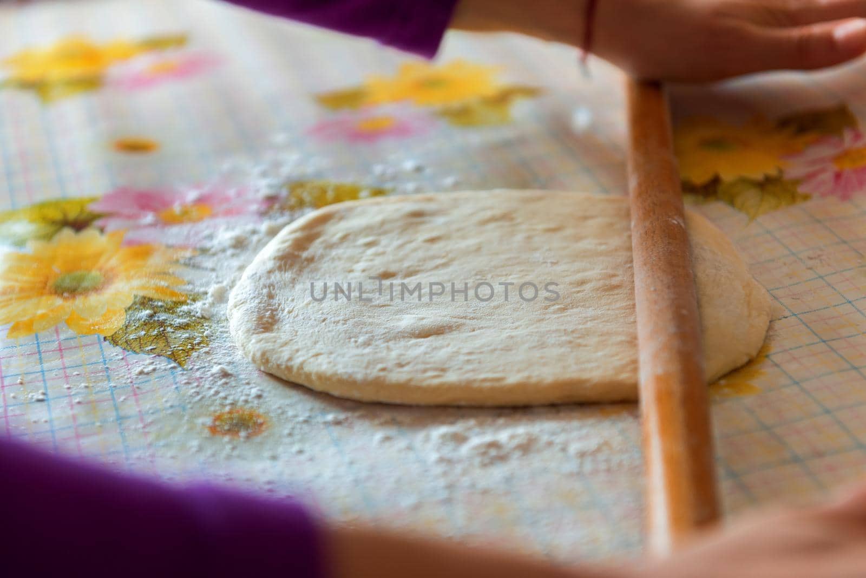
Given the flattened raw dough and the surface at (x=74, y=137), return the one closer to the camera.
[A] the surface at (x=74, y=137)
[B] the flattened raw dough
=> B
From the camera, how far is the wooden rolling pin?
[A] 31.6 centimetres
[B] 66.0 centimetres
=> B
Range to the surface at (x=618, y=238)?
[A] 36.2 centimetres
[B] 77.9 centimetres
=> B
